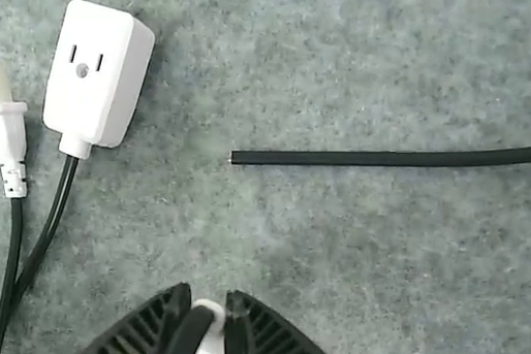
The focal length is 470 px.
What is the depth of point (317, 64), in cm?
19.3
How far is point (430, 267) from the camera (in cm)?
16.9
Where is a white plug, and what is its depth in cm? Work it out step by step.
Pixel: (104, 45)
Endpoints: (74, 155), (114, 9)
Size in the image = √((114 − 74)² + (155 − 9)²) = 151 px
Real size ≈ 6.0 cm
Distance = focal length × real size ÷ size in the image = 470 × 6.0 ÷ 151 = 18.7 cm
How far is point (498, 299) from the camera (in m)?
0.162
